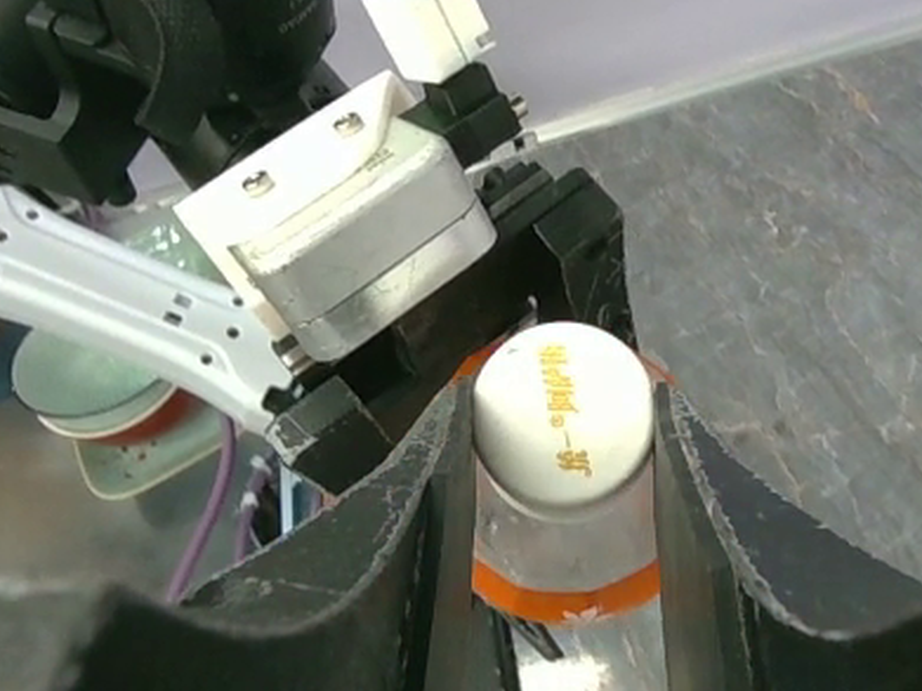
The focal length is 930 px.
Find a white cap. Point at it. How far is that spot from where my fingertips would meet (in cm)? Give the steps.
Where the fingertips would meet: pixel (568, 411), depth ≈ 14.9 cm
White cap: pixel (567, 392), depth ≈ 14.3 cm
Ahead = object depth − fingertip depth = 14.3 − 14.9 = -0.6 cm
Right of the fingertips ≈ 0.0 cm
Down from the fingertips ≈ -0.4 cm
Distance = √(ahead² + right² + down²) = √((-0.6)² + 0.0² + (-0.4)²) = 0.7 cm
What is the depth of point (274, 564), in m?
0.081
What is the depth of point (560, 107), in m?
0.799
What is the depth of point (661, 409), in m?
0.134
